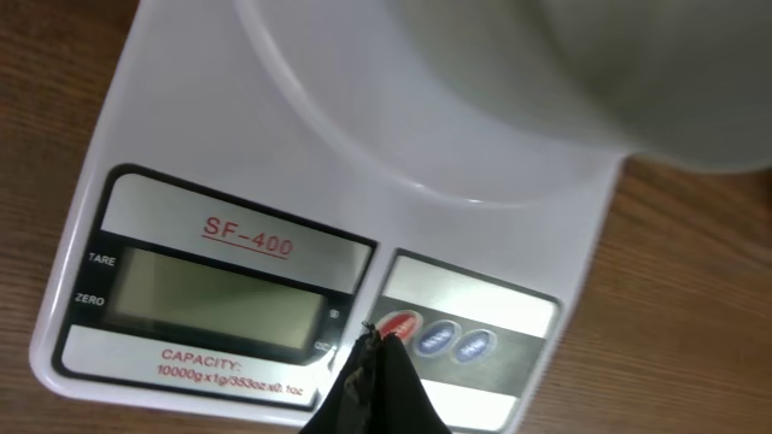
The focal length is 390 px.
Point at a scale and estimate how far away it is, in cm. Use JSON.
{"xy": [256, 236], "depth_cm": 10.3}
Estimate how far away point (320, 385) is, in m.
0.118
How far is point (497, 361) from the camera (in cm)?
13.6
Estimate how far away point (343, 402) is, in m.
0.062
